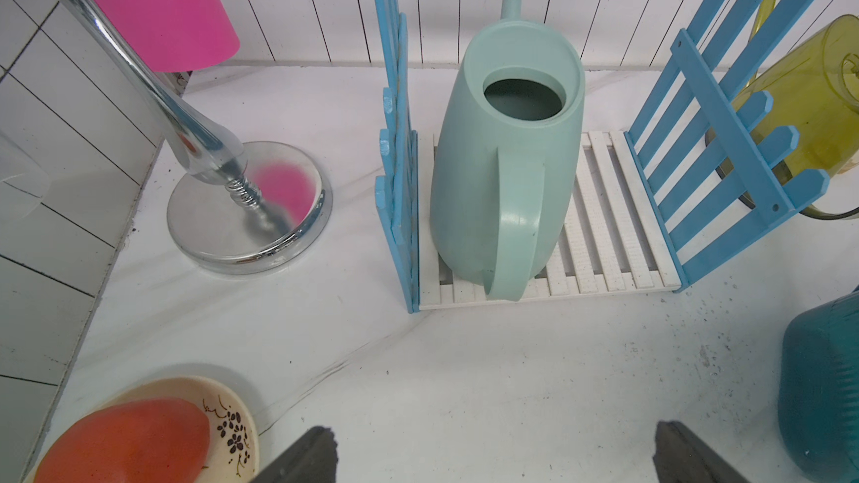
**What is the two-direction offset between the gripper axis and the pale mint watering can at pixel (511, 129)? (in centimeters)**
You'd move 2 cm right and 6 cm up.

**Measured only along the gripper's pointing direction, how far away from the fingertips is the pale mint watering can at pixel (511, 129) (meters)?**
Approx. 0.14 m.

